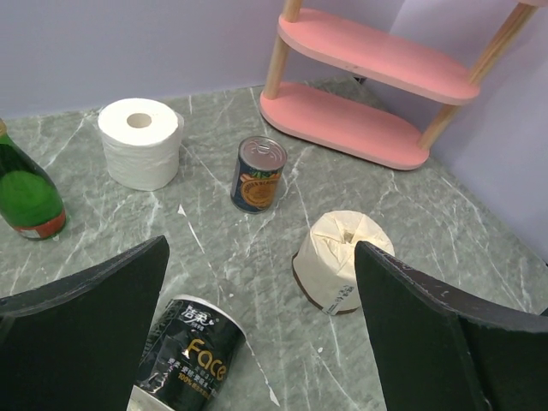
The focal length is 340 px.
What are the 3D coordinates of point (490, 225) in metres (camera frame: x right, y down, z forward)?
(0.448, 0.037, 0.684)

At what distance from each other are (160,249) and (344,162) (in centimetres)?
60.3

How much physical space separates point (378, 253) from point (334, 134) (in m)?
0.610

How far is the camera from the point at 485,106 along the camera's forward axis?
71.2cm

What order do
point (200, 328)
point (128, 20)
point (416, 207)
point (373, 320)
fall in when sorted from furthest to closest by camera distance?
point (416, 207)
point (128, 20)
point (200, 328)
point (373, 320)

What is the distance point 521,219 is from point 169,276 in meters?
0.722

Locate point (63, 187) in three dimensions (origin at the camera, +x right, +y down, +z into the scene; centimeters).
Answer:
(-32.5, -3.2, 51.6)

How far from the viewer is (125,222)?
503 millimetres

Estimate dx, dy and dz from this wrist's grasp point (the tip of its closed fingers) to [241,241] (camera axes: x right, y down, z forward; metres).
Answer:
(-0.044, 0.036, 0.378)

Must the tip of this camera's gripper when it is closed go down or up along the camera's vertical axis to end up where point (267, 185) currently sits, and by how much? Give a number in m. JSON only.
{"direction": "up", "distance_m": 0.052}

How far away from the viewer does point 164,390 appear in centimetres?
30.0

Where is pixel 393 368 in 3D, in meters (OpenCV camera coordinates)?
(0.036, 0.049, 0.100)

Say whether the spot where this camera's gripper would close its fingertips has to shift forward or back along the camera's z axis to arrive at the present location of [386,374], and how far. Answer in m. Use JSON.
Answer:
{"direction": "back", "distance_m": 0.043}

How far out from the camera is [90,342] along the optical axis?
0.089 metres

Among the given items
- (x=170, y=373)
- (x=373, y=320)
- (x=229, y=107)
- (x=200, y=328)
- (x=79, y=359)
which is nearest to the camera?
(x=79, y=359)

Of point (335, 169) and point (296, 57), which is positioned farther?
point (296, 57)

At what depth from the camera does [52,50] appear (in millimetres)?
539

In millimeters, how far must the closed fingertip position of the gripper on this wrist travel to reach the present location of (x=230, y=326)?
236

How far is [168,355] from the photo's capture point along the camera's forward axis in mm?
318

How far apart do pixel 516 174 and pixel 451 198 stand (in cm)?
14.1

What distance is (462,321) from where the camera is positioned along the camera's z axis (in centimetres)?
6.5

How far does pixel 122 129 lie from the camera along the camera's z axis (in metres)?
0.479

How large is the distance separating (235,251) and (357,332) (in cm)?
21.4

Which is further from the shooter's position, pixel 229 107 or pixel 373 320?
pixel 229 107

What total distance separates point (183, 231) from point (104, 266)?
417mm

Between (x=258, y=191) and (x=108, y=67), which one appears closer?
(x=258, y=191)

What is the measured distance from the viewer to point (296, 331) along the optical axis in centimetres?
46.0
